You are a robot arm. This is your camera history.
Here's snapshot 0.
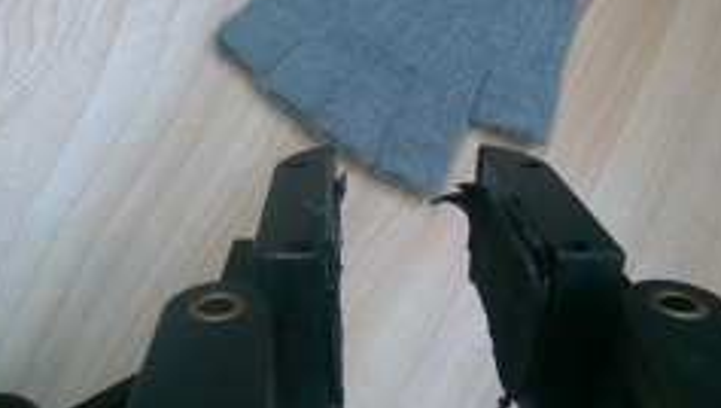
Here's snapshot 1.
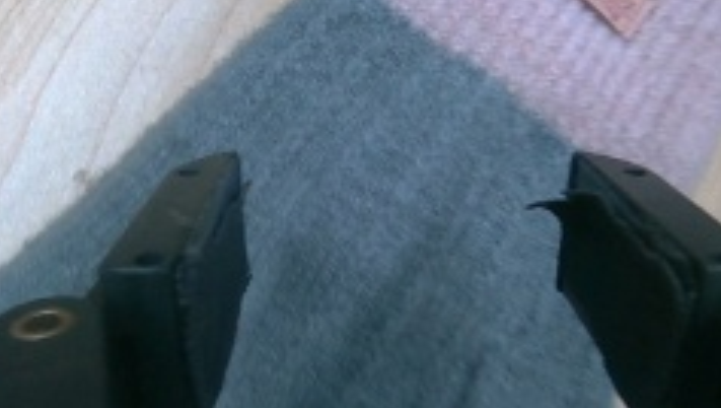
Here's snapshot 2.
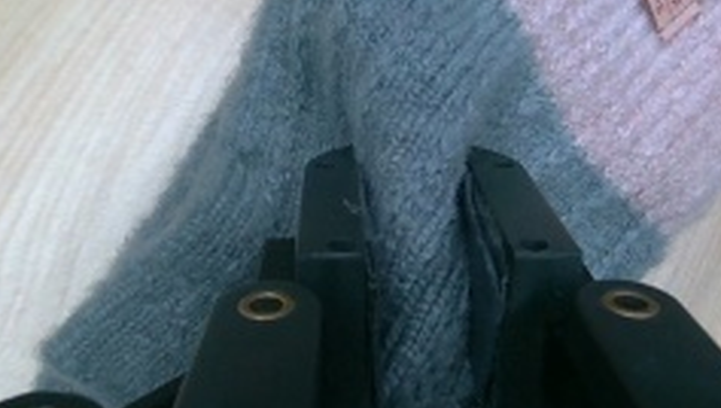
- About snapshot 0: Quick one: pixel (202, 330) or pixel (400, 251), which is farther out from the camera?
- Pixel (400, 251).
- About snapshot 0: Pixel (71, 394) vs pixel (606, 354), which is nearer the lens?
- Pixel (606, 354).
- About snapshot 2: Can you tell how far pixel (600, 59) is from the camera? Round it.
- Around 0.13 m.
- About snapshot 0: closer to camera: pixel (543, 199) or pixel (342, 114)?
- Pixel (543, 199).
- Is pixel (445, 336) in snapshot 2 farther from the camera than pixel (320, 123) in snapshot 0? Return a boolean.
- False
